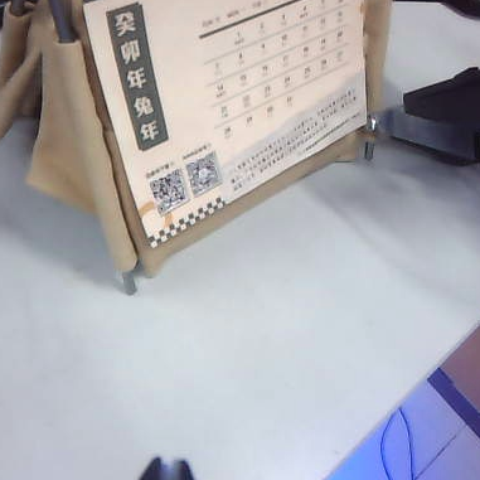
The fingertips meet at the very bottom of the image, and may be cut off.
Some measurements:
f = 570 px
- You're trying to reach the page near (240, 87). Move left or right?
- right
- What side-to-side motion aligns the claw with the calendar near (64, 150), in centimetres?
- 6.2 centimetres to the left
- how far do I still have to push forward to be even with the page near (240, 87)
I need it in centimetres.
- roughly 21.1 centimetres
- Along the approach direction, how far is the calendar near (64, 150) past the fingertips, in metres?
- roughly 0.172 metres
